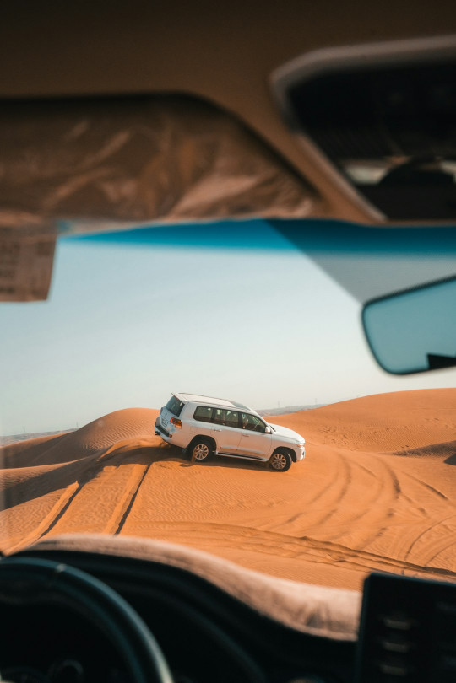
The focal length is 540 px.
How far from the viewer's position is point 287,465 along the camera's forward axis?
19.0 m

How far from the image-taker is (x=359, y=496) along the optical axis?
17641 mm

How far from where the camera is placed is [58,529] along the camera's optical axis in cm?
1389

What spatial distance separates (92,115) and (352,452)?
28.4m

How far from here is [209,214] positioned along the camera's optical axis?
236 centimetres

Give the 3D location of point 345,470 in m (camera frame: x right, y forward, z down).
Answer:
(4.86, 22.39, 5.32)

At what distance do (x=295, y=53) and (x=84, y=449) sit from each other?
30.8m

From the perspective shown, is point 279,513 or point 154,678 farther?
point 279,513

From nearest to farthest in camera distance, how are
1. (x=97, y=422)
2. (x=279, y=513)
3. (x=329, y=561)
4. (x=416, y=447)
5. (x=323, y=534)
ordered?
(x=329, y=561)
(x=323, y=534)
(x=279, y=513)
(x=416, y=447)
(x=97, y=422)

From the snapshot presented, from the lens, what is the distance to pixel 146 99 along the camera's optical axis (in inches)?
67.8

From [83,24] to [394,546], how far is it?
495 inches

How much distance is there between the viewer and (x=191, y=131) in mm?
1820

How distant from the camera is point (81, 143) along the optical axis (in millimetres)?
1846

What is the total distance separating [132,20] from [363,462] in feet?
81.9

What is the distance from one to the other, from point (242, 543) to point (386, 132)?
11.5 metres

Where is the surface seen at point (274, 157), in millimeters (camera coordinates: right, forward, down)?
(165, 1911, -650)

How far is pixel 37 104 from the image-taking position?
68.7 inches

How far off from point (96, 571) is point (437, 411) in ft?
156

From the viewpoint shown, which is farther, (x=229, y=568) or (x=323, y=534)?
(x=323, y=534)

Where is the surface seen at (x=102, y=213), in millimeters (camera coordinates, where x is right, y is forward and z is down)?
(-519, 2244, -529)

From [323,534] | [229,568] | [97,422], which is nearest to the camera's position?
[229,568]

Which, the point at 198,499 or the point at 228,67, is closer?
the point at 228,67

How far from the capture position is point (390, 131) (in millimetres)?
1642
